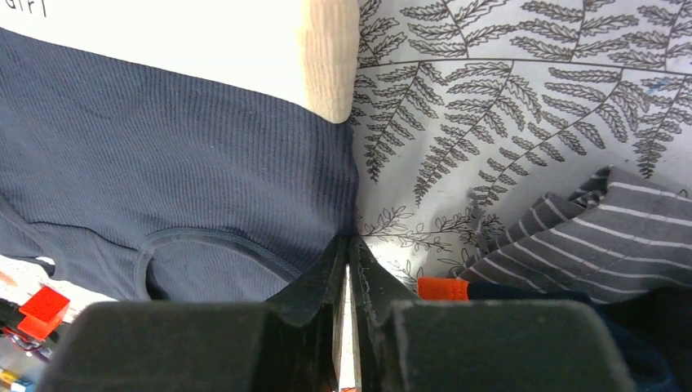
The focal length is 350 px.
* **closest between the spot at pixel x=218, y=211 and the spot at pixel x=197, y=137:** spot at pixel x=197, y=137
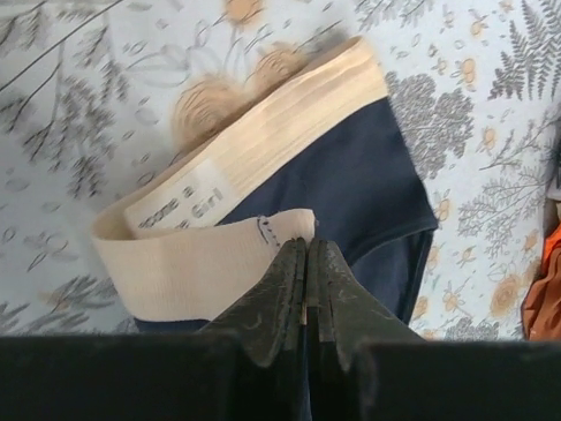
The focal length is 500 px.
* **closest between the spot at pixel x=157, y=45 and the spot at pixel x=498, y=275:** spot at pixel x=157, y=45
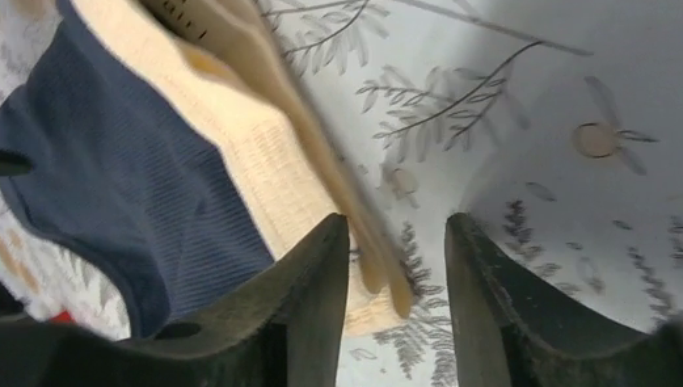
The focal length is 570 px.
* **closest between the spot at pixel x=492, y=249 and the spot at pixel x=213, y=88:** spot at pixel x=492, y=249
